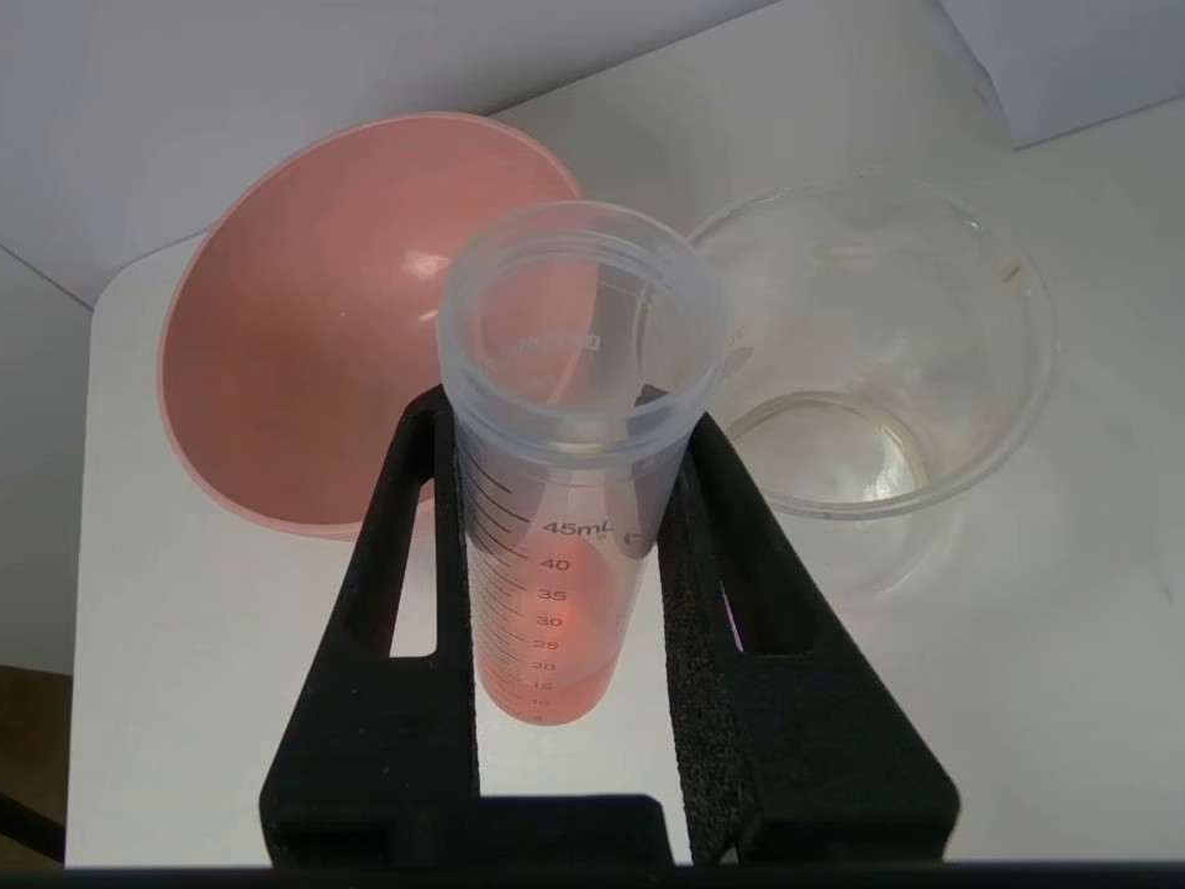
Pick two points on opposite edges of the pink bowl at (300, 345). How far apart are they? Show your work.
Real size ≈ 14.6 cm
Edges: (208, 491), (460, 114)
Size in pixels = √((460 − 208)² + (491 − 114)²) = 453 px
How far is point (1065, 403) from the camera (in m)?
0.24
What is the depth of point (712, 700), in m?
0.08
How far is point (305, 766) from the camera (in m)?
0.07
